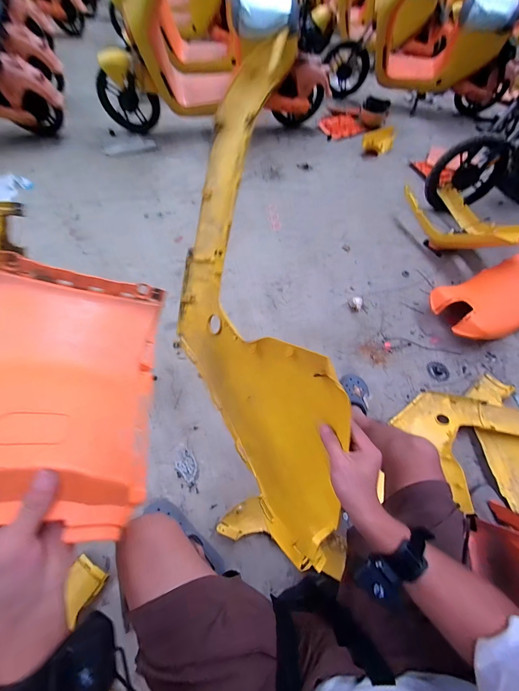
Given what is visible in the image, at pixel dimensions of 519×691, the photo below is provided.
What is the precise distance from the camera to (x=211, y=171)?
2.021ft

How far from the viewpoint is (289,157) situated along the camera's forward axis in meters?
1.96

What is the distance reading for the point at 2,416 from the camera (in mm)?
272

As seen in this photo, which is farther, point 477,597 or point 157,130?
point 157,130

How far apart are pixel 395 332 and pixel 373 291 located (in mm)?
232

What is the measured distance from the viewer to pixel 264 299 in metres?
1.27

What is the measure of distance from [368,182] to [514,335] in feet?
3.95

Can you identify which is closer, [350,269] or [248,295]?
[248,295]

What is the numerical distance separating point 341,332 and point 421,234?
0.87m

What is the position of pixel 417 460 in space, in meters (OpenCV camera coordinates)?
(0.296, 0.217, 0.544)

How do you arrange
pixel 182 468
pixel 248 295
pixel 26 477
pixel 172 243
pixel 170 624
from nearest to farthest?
pixel 26 477
pixel 170 624
pixel 182 468
pixel 248 295
pixel 172 243

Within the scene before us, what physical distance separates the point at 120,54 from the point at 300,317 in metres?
1.85

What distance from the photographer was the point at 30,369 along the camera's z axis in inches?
13.50

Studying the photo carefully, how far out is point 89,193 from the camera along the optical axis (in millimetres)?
1638

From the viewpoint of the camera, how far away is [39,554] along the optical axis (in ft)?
0.79

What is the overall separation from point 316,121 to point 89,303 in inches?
98.62

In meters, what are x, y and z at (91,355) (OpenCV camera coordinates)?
(-0.232, 0.013, 0.400)

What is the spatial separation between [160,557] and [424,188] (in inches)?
85.37

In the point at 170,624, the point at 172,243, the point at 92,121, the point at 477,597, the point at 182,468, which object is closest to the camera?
the point at 477,597

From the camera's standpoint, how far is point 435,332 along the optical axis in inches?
49.83

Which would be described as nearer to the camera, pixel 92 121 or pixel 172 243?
pixel 172 243

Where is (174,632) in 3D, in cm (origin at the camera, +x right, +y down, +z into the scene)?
(-10.6, 36.0, 36.3)

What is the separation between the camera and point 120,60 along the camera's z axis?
166.3cm
